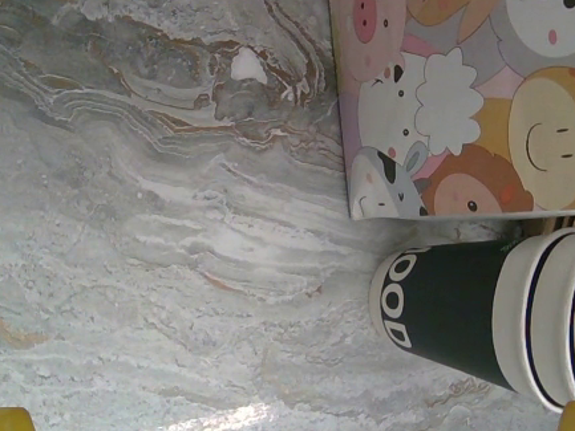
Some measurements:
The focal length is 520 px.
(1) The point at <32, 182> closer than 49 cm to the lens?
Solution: yes
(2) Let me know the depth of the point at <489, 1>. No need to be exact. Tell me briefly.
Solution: 21 cm.
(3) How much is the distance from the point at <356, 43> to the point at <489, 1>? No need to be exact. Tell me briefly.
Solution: 9 cm or so.
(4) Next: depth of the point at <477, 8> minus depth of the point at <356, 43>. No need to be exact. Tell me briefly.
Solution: Roughly -7 cm.
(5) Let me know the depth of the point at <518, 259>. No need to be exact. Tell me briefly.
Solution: The depth is 24 cm.
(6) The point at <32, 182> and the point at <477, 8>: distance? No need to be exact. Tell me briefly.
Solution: Close to 19 cm.
